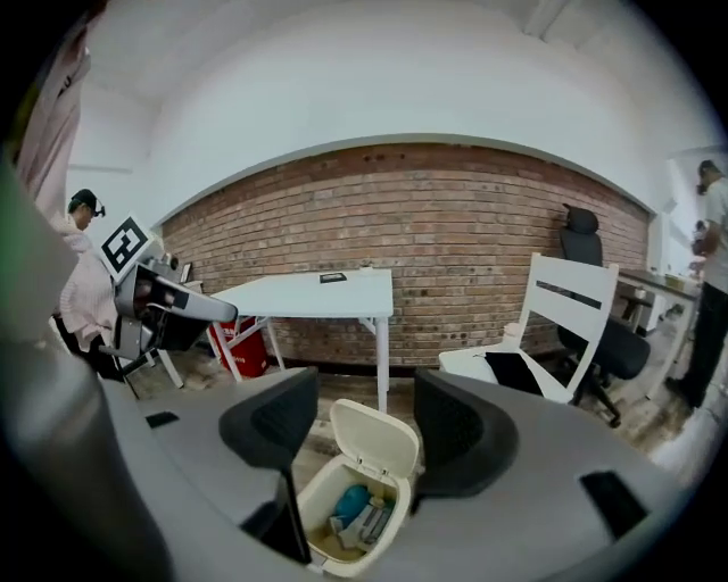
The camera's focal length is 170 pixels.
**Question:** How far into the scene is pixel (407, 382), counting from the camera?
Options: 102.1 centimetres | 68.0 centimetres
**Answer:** 102.1 centimetres

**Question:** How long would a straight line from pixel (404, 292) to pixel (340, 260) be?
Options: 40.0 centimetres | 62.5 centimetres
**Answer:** 40.0 centimetres

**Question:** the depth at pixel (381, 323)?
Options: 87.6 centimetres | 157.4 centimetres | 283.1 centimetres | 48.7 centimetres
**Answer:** 48.7 centimetres

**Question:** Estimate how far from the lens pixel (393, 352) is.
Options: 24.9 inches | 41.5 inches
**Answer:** 41.5 inches

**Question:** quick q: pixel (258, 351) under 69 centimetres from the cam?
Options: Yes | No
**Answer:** No

